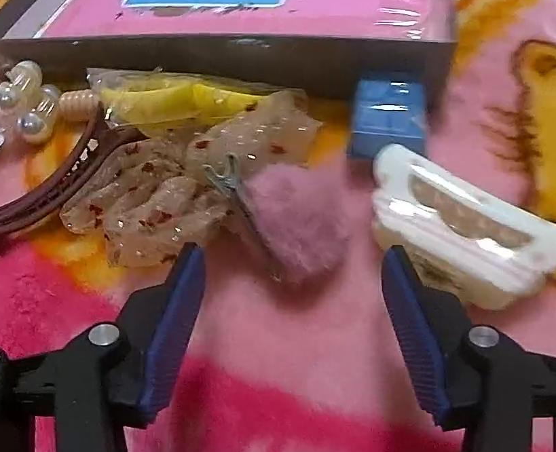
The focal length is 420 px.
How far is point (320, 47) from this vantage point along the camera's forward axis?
16.4 cm

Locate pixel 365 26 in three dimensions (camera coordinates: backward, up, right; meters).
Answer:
(-0.213, 0.112, 0.050)

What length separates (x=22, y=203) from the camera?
0.578 ft

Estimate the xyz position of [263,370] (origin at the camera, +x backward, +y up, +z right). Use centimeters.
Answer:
(-14.0, -5.1, -0.5)

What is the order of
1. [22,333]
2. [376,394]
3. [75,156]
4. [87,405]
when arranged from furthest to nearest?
[75,156] > [22,333] > [376,394] > [87,405]

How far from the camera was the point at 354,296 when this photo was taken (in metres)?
0.148

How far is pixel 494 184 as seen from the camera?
160mm

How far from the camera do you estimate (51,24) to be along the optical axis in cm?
26.9

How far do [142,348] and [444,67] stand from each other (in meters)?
0.158

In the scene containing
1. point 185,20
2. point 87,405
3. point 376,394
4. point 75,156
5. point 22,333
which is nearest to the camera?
point 87,405

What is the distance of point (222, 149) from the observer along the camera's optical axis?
145 millimetres

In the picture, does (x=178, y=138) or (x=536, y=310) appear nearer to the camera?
(x=536, y=310)

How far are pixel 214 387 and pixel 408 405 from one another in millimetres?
65

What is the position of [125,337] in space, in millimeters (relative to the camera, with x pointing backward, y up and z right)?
(-82, -24, -32)

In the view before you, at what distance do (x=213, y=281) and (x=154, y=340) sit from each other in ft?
0.248

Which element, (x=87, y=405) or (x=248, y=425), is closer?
(x=87, y=405)

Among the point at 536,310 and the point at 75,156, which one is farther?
the point at 75,156

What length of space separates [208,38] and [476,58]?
0.476 ft

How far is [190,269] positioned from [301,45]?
0.109 m

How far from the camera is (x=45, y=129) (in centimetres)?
20.6

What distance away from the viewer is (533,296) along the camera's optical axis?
0.436 ft

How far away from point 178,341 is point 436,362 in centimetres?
5.9

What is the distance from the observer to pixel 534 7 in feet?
0.683
